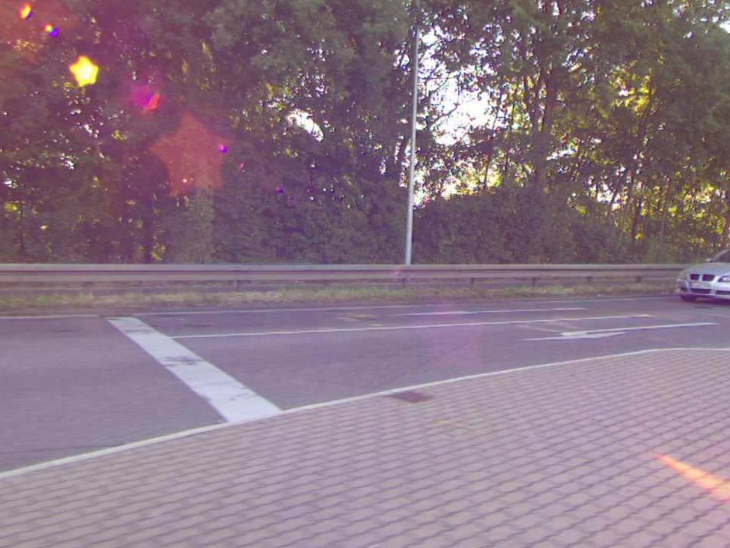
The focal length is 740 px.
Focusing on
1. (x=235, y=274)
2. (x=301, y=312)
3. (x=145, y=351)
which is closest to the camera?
(x=145, y=351)

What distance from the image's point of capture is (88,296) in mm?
13019

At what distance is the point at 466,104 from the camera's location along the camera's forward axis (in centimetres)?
3214

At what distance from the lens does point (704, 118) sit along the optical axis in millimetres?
20702

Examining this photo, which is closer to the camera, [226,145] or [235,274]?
[235,274]

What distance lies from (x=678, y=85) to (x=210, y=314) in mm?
15535

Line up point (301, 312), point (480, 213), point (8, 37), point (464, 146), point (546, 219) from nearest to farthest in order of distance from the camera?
point (301, 312), point (8, 37), point (480, 213), point (546, 219), point (464, 146)

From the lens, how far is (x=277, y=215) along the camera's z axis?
62.5 feet

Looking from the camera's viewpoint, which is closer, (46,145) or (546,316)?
(546,316)

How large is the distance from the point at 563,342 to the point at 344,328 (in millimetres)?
2998

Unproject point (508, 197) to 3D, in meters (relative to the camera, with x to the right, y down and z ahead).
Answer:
(4.37, -2.25, 22.55)

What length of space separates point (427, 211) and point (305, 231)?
166 inches

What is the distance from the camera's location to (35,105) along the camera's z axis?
14717 millimetres

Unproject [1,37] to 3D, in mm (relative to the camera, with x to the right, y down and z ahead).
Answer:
(-8109, -5039, 15899)

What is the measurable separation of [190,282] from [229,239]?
4.15 meters

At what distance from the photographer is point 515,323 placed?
11.9 m

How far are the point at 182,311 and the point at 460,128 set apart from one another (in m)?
21.7

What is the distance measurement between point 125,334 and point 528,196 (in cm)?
1583

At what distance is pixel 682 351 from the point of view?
8417mm

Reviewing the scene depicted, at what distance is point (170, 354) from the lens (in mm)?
8182

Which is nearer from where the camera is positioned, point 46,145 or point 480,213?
point 46,145

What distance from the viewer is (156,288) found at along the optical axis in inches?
546

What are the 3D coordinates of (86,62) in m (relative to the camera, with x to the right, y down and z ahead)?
(-6.13, -4.46, 15.80)
